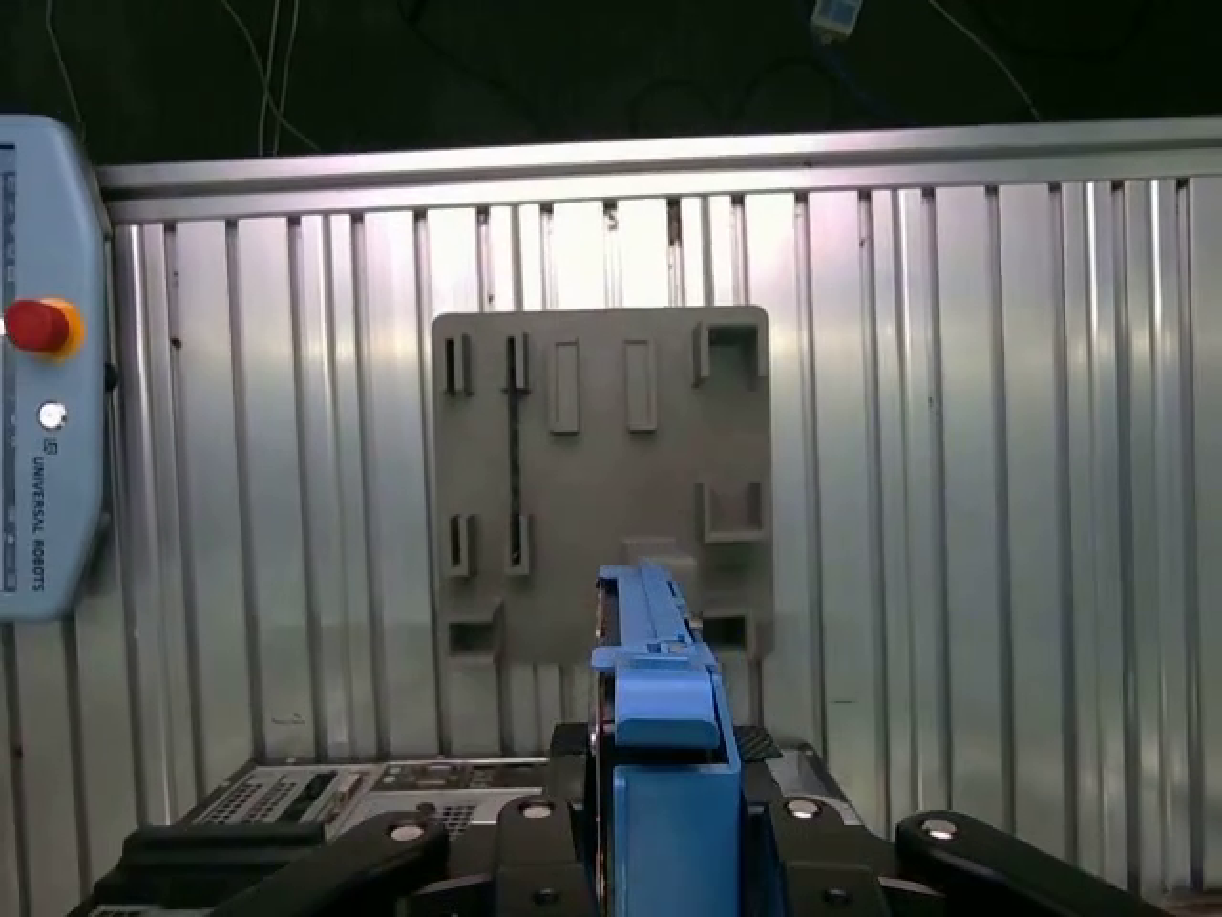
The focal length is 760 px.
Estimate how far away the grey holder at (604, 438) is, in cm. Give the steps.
True size ≈ 20.5 cm
Edges: (438, 489), (771, 483)
Size in pixels = √((771 - 438)² + (489 - 483)²) = 333 px
Distance from the camera = focal length × true size / size in pixels = 760 × 20.5 / 333 = 46.8 cm
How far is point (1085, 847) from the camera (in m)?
0.476
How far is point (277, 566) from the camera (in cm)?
47.9
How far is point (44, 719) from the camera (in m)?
0.484
